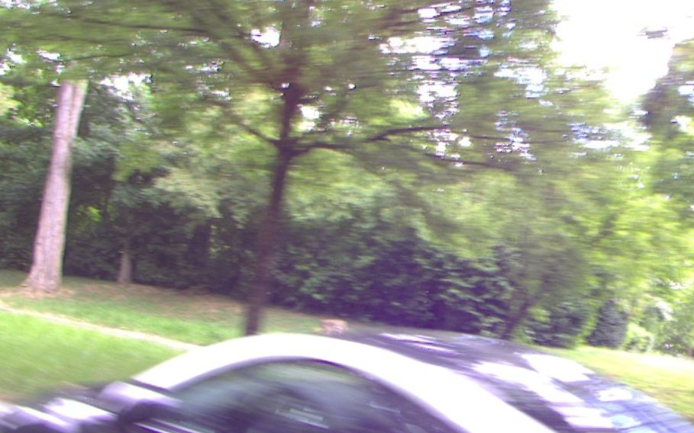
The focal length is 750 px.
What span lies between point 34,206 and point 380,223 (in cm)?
1265

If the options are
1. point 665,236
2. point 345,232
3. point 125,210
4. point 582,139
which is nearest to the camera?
point 582,139

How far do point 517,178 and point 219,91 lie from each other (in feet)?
12.5

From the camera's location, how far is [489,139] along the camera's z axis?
8.39 m

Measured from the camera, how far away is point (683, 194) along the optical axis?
10.8m

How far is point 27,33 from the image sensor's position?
957cm

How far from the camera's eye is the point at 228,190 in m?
19.8

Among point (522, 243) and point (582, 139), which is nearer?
point (582, 139)

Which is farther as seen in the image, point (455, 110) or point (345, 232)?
point (345, 232)

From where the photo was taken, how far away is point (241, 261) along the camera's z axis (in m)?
22.0

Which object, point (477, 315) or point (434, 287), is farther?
point (434, 287)

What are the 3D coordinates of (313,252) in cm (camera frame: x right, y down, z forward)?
(-80, 91, 2011)

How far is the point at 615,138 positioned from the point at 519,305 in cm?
789

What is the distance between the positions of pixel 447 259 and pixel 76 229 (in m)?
14.3

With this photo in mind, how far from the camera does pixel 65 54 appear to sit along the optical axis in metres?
10.3

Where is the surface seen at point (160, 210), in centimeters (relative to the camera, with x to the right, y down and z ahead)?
(-531, -8, 2398)

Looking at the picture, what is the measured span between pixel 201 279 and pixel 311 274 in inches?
159

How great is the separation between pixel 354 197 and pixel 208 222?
610 cm

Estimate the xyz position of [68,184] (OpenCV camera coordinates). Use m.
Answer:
(-7.20, -0.72, 22.25)

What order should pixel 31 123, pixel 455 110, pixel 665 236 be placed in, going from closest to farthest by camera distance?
pixel 455 110 → pixel 665 236 → pixel 31 123

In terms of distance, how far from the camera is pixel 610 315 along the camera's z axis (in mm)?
27839

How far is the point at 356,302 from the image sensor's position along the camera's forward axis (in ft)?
62.7

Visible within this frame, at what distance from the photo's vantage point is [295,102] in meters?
8.50
